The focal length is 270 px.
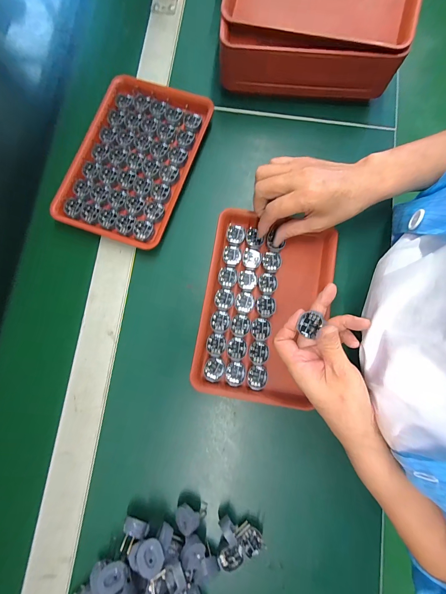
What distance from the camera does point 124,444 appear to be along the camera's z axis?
1.183 feet

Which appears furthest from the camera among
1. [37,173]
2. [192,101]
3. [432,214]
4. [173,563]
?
[37,173]

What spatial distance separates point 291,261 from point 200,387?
0.198 m

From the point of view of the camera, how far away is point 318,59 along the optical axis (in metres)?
0.344

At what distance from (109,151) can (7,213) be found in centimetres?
72.2

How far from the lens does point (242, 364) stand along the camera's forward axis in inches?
13.27

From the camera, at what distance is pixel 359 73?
36.0 cm

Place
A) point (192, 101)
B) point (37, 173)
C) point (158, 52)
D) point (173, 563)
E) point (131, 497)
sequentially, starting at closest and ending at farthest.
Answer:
point (173, 563), point (131, 497), point (192, 101), point (158, 52), point (37, 173)

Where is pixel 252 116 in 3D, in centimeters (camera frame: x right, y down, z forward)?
(4.5, -27.3, 41.0)

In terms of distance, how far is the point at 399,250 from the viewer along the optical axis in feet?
0.889

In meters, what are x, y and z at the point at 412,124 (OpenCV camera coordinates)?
(0.827, -0.755, 1.184)

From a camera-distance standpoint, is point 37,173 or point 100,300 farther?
point 37,173

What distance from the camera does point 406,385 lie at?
23.6cm

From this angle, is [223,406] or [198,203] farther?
[198,203]

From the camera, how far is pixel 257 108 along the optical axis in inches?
16.32

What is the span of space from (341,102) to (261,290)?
1.023ft

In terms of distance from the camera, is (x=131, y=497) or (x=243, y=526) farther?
(x=131, y=497)

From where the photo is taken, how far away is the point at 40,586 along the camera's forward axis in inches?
11.76

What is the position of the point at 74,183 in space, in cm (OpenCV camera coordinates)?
(-20.7, -15.8, 37.6)

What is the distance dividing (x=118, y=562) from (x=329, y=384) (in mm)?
292

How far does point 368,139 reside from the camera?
16.04 inches

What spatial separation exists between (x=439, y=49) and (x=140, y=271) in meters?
1.684

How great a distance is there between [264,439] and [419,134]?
148.8 centimetres
